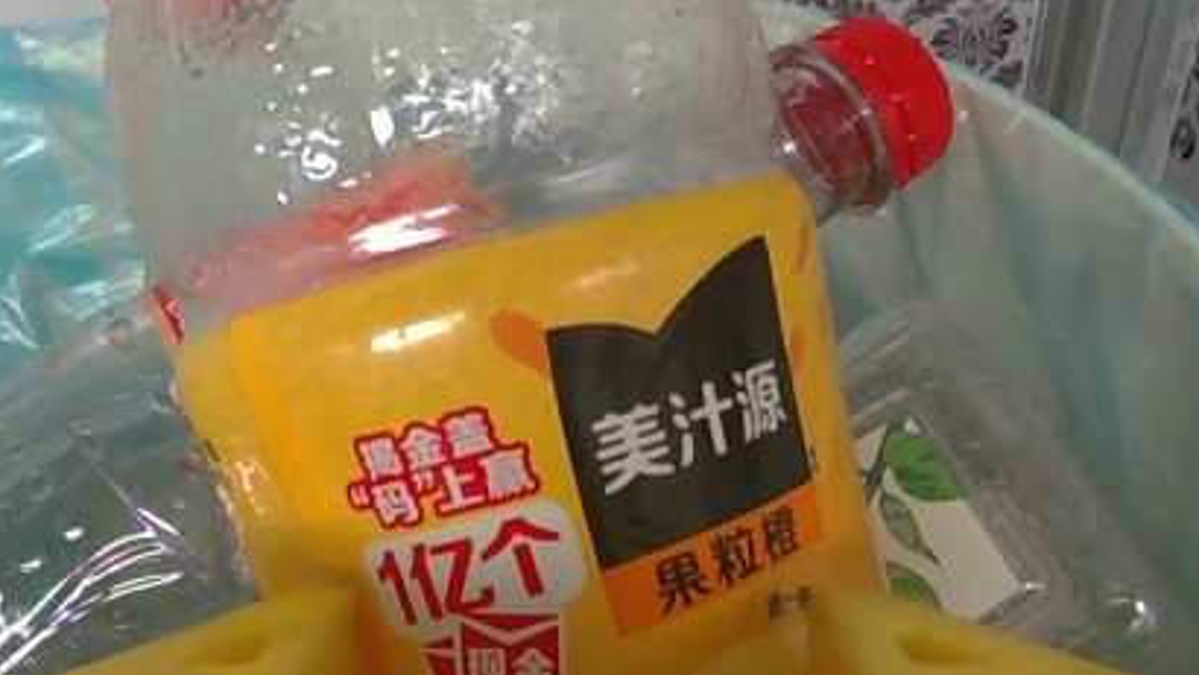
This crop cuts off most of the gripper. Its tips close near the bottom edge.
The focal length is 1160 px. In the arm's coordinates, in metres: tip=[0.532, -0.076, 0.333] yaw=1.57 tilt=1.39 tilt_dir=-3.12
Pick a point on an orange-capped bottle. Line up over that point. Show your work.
Orange-capped bottle: at (495, 293)
Where the gripper would land: (590, 651)
Offset right in the image ~ -0.004 m
Offset up in the image ~ 0.010 m
Image right, in the arm's axes = (cos(yaw), sin(yaw)) = (cos(1.57), sin(1.57)) = (0.001, 1.000)
Image up, in the arm's axes = (-sin(yaw), cos(yaw)) = (-1.000, 0.001)
Move = offset right * image right + offset up * image up = -0.004 * (0.001, 1.000) + 0.010 * (-1.000, 0.001) = (-0.010, -0.004) m
Goal = tip + move = (0.532, -0.076) + (-0.010, -0.004) = (0.522, -0.080) m
Distance to move = sqrt((-0.010)**2 + (-0.004)**2) = 0.011 m
Already lined up (within 0.02 m)? 0.011 < 0.02, so yes
